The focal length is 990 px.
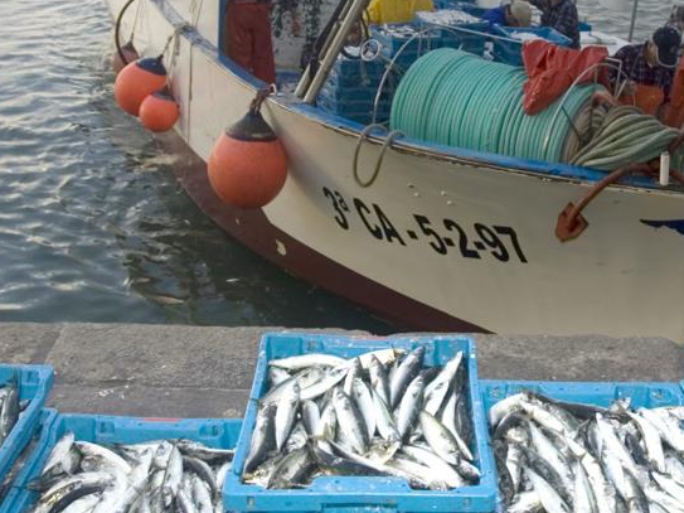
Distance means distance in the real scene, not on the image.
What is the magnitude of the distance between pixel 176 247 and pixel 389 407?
8.28 meters

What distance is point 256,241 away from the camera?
11.2m

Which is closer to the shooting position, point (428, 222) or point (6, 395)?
point (6, 395)

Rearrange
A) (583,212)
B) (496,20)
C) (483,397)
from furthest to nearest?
(496,20)
(583,212)
(483,397)

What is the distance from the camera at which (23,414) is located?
409cm

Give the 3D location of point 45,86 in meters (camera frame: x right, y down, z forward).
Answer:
(-4.99, -2.90, 17.26)

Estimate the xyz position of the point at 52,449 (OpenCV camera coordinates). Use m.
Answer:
(-1.17, 0.78, 4.17)

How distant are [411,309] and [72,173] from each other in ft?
21.6

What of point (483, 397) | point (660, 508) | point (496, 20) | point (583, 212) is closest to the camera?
point (660, 508)

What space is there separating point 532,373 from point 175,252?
6845 millimetres

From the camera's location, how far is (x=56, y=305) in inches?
426

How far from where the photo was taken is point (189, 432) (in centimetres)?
433

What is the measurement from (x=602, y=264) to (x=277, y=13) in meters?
5.90

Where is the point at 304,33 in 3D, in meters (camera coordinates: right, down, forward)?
(-0.45, -2.72, 12.07)

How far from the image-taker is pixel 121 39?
52.3 ft

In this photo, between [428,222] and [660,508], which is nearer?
[660,508]

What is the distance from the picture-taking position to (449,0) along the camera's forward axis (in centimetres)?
1137

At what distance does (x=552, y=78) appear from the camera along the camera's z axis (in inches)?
278

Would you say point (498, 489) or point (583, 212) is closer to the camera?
point (498, 489)

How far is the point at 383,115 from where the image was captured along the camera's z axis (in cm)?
924

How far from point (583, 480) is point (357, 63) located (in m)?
5.86

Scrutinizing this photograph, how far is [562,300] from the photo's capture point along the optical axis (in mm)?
8070

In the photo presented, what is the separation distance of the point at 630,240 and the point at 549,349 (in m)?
1.66
